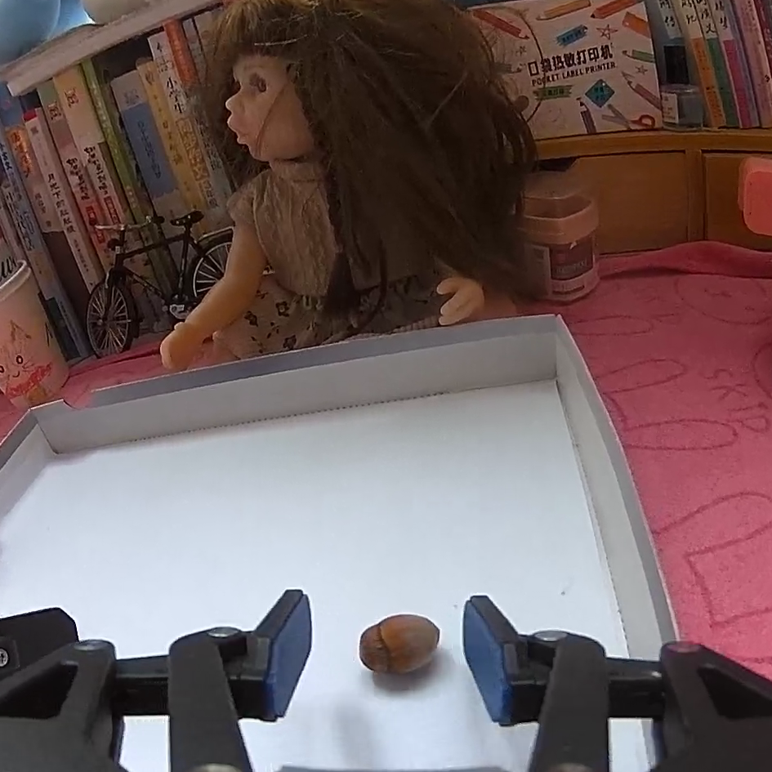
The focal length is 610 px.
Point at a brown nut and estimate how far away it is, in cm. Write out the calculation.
Position in the image: (398, 644)
Edge pixels: (359, 644), (438, 644)
Size in the image = 438 - 359 = 79 px
Physical size: about 2.3 cm
Depth = focal length * physical size / size in the image = 610 * 2.3 / 79 = 17.8 cm
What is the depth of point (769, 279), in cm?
32.6
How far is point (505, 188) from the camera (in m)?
0.28
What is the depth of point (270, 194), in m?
0.32
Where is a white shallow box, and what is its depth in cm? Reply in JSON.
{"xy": [439, 467], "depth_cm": 25.1}
